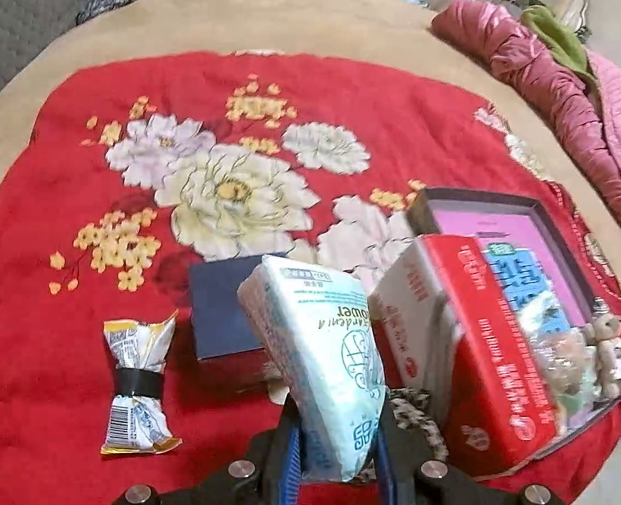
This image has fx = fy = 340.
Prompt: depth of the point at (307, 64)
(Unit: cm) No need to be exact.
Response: 55 cm

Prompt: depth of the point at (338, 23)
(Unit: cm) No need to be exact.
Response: 82 cm

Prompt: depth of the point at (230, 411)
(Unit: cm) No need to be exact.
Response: 23 cm

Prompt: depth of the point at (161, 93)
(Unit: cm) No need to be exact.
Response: 44 cm

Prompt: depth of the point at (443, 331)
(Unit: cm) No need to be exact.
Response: 21 cm

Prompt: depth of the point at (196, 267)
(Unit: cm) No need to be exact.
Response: 23 cm

